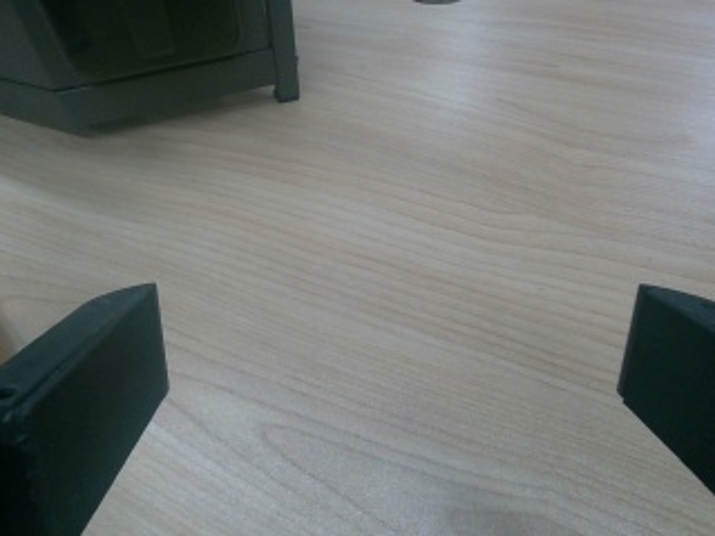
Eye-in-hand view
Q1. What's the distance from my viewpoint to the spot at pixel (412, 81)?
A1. about 22.2 centimetres

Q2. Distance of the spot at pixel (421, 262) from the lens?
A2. about 13.6 centimetres

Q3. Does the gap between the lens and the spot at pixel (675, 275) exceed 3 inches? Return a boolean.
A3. true

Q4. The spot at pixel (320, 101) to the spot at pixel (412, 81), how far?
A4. about 4.5 centimetres

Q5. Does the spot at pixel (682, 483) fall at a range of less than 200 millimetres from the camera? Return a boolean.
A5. true

